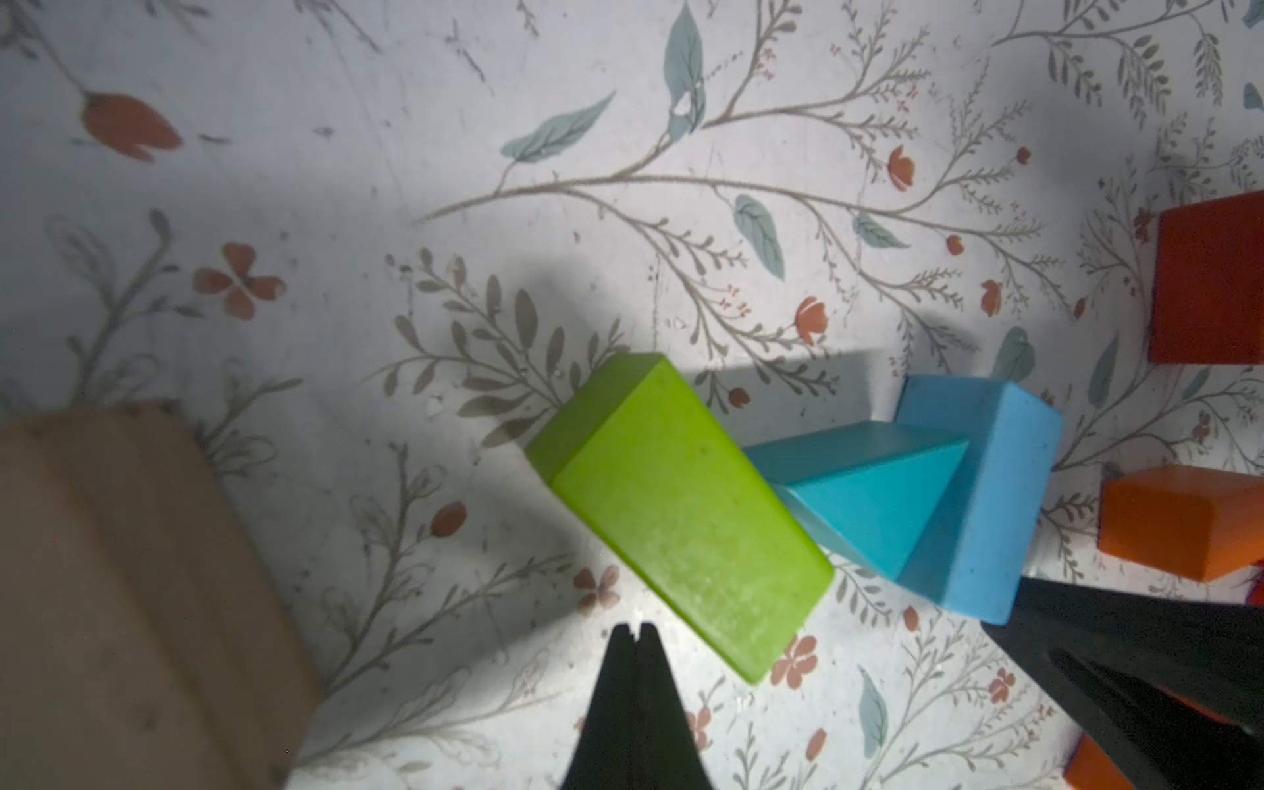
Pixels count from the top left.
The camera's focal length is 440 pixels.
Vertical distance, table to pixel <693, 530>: 2.8 centimetres
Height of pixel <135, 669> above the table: 2.7 centimetres
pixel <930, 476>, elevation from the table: 2.6 centimetres
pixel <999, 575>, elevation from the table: 3.0 centimetres
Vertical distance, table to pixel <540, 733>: 0.0 centimetres
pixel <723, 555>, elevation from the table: 2.8 centimetres
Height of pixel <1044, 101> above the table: 0.0 centimetres
